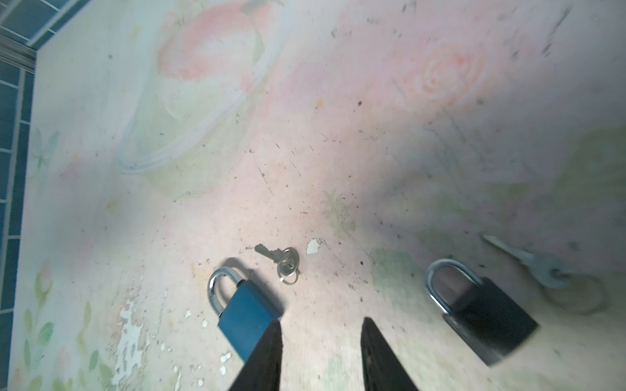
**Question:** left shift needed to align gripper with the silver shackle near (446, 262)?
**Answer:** no

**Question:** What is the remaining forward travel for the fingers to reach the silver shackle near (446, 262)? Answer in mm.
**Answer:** ~42 millimeters

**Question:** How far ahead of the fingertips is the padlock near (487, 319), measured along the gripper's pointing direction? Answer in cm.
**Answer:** ~1.4 centimeters

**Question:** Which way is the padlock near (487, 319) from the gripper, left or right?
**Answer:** right

